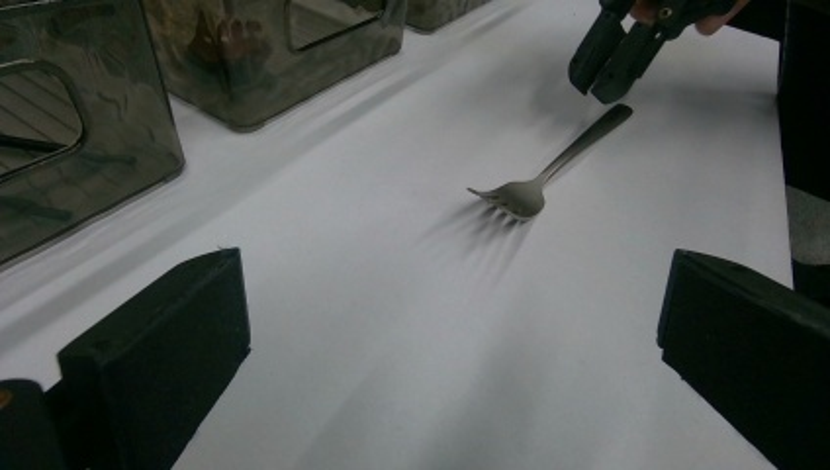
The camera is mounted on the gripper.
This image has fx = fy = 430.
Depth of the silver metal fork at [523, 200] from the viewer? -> Approx. 210 millimeters.
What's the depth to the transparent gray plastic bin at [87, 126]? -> Approx. 146 millimeters.
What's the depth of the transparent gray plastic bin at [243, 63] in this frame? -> Approx. 194 millimeters.
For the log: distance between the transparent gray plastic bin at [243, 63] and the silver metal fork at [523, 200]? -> Approx. 147 millimeters.
